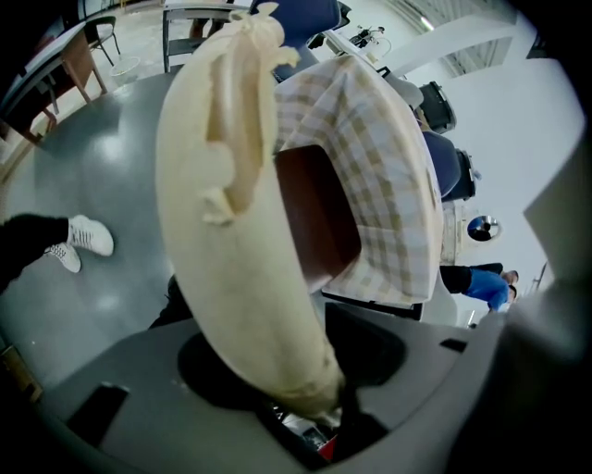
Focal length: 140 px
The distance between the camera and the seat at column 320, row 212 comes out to 0.36 meters.
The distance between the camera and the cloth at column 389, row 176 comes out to 0.23 meters.
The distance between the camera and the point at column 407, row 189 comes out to 0.22 meters.
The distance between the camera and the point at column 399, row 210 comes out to 0.25 meters.
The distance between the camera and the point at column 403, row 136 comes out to 0.18 meters.
